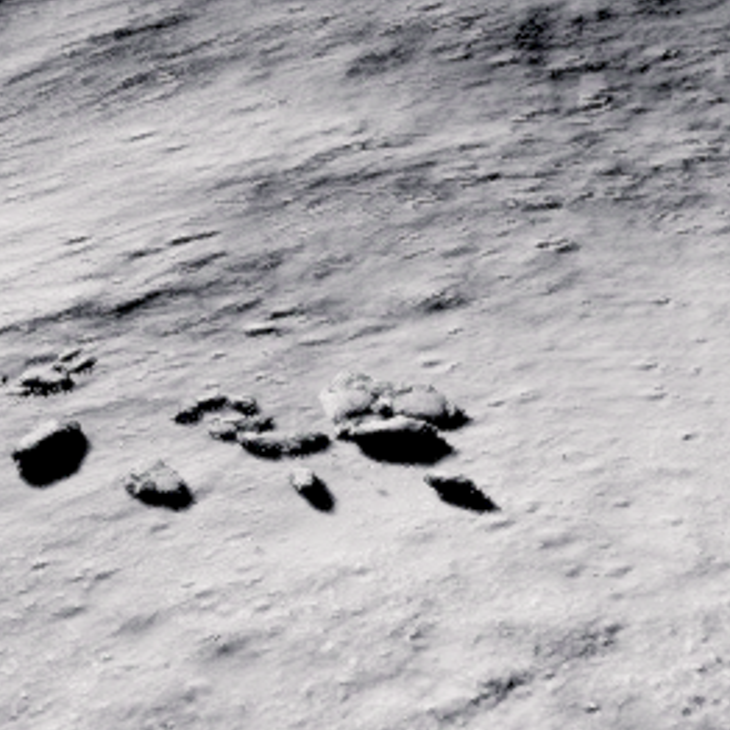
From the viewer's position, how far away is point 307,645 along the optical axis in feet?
36.0

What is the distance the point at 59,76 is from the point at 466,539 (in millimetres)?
40614

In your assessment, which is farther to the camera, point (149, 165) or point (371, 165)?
point (149, 165)

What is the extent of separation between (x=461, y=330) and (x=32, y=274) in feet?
38.1

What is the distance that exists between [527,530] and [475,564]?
1068 millimetres

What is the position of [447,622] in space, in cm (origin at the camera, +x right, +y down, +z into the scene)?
(82, 278, 1132)

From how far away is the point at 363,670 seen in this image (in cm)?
1063

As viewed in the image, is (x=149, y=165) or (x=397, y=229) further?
(x=149, y=165)

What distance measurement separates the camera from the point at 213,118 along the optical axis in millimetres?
35476

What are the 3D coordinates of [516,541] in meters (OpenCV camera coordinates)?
(1.84, 2.12, 12.78)

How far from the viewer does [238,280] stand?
71.9 ft

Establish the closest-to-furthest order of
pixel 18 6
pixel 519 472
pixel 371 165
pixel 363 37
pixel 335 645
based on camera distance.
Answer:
pixel 335 645
pixel 519 472
pixel 371 165
pixel 363 37
pixel 18 6

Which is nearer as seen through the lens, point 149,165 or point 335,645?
point 335,645

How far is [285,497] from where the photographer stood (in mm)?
13803

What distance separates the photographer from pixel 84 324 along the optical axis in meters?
20.1

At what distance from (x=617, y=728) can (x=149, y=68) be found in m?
40.6

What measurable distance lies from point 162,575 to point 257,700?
2.50 metres

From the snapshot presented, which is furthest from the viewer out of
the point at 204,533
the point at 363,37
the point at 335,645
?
the point at 363,37

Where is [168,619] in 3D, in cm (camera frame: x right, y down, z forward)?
(-244, 293, 1132)

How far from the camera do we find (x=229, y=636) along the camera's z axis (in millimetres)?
11071

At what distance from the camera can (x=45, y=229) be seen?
2603 cm

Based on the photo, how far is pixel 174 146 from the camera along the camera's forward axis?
3264 cm

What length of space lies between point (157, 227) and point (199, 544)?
14.4m
